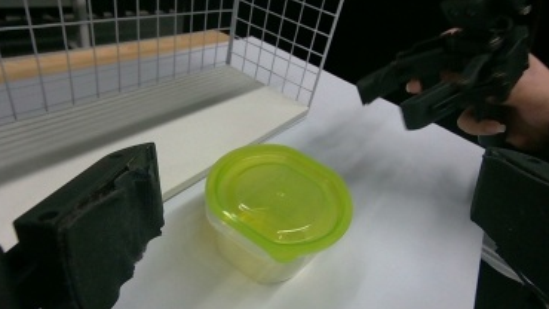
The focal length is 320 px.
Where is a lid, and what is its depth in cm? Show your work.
Location: (276, 193)
Endpoints: (223, 156), (337, 239)
Span in the image = √((337 − 223)² + (239 − 156)²) = 141 px
Physical span ≈ 10.0 cm
Depth = focal length × physical span ÷ span in the image = 320 × 10.0 ÷ 141 = 22.7 cm
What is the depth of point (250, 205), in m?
0.216
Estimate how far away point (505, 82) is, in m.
0.249
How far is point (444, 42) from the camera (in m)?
0.286
